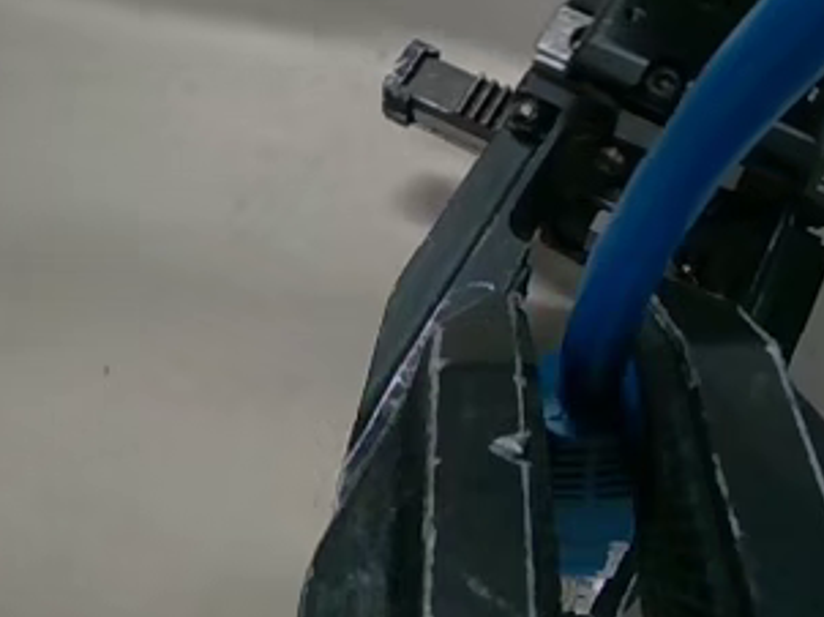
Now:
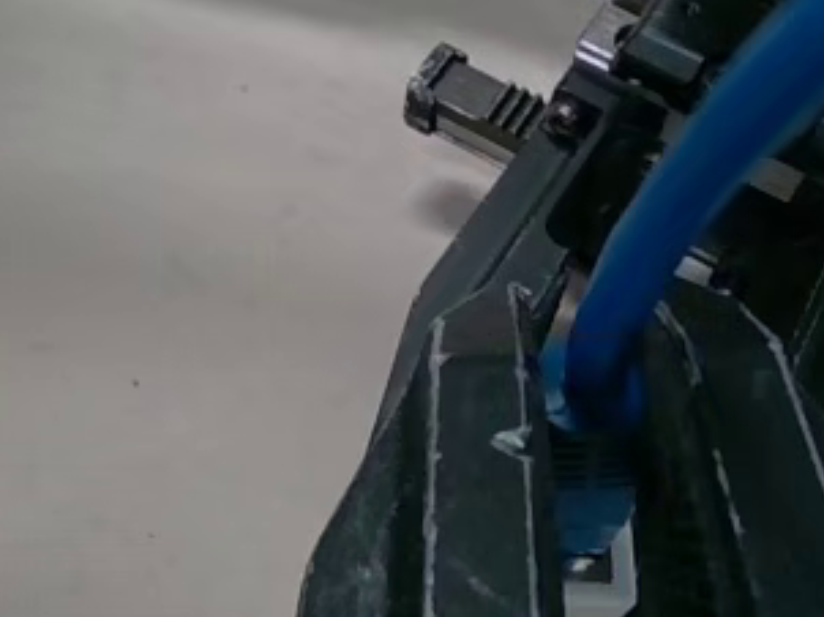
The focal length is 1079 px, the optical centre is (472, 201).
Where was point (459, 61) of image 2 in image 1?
[431, 57]
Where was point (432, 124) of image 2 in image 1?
[409, 117]
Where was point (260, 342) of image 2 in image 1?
[254, 345]
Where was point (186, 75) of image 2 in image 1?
[159, 83]
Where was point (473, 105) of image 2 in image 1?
[446, 98]
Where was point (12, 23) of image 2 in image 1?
out of view
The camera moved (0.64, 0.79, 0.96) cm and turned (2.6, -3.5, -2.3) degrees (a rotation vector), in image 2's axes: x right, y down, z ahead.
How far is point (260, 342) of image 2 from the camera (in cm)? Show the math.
Same point in image 1: (254, 345)
Lens distortion: small
Without the rotation = (254, 345) rotated by (-2.6, 3.5, 2.3) degrees = (314, 386)
Parallax in x = 314 - 260 = 54 px
Pixels from centre = 314 - 472 = -158 px
Depth = (focal length × move right - pixels from centre × move ahead) / parallax = (1079 × 0.64 - (-158) × 0.96) / 54 = (690.56 - (-151.68)) / 54 = 842.24 / 54 = 15.6 cm
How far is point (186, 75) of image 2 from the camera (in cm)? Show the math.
Same point in image 1: (159, 83)
Lens distortion: small
Without the rotation = (159, 83) rotated by (-2.6, 3.5, 2.3) degrees = (234, 123)
Parallax in x = 234 - 186 = 48 px
Pixels from centre = 234 - 472 = -238 px
Depth = (focal length × move right - pixels from centre × move ahead) / parallax = (1079 × 0.64 - (-238) × 0.96) / 48 = (690.56 - (-228.48)) / 48 = 919.04 / 48 = 19.1 cm
